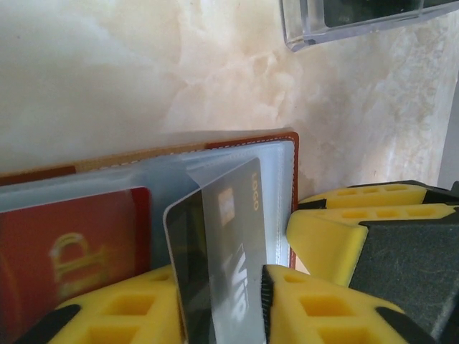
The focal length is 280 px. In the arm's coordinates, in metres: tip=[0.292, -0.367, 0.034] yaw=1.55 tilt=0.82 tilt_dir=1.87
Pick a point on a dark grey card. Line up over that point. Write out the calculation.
Dark grey card: at (222, 230)
Going straight down, the gripper lands at: (222, 274)
Gap right in the image ≈ 0.002 m
Gap up in the image ≈ 0.014 m
Image right, in the arm's axes = (cos(yaw), sin(yaw)) = (cos(1.55), sin(1.55)) = (0.021, 1.000)
Image up, in the arm's axes = (-sin(yaw), cos(yaw)) = (-1.000, 0.021)
Move = gap right · image right + gap up · image up = 0.002 · (0.021, 1.000) + 0.014 · (-1.000, 0.021) = (-0.014, 0.002) m
Target = tip + move = (0.292, -0.367) + (-0.014, 0.002) = (0.278, -0.365) m
Distance to move = √((-0.014)² + 0.002²) = 0.014 m
Lined up before moving (within 0.02 m)? 0.014 < 0.02, so yes
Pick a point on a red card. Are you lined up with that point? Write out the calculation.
Red card: at (72, 244)
Going straight down, the gripper lands at: (222, 274)
Gap right in the image ≈ -0.042 m
Gap up in the image ≈ 0.022 m
Image right, in the arm's axes = (cos(yaw), sin(yaw)) = (cos(1.55), sin(1.55)) = (0.021, 1.000)
Image up, in the arm's axes = (-sin(yaw), cos(yaw)) = (-1.000, 0.021)
Move = gap right · image right + gap up · image up = -0.042 · (0.021, 1.000) + 0.022 · (-1.000, 0.021) = (-0.023, -0.042) m
Target = tip + move = (0.292, -0.367) + (-0.023, -0.042) = (0.269, -0.409) m
Distance to move = √((-0.023)² + (-0.042)²) = 0.048 m
Lined up (within 0.02 m)? 0.048 ≥ 0.02, so no
